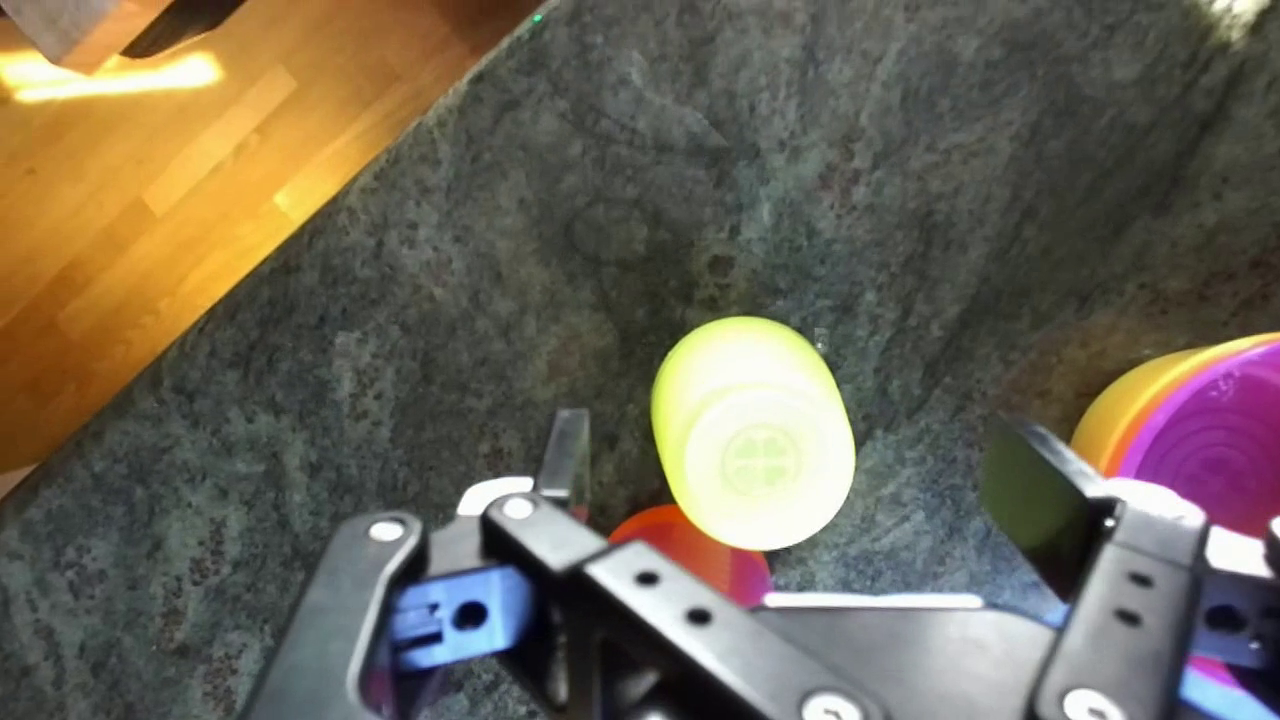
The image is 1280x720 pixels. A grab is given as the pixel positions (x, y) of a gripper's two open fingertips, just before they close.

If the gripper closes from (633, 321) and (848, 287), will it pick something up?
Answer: No

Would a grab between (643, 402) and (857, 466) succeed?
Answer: Yes

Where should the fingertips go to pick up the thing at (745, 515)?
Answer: [[637, 464], [862, 386]]

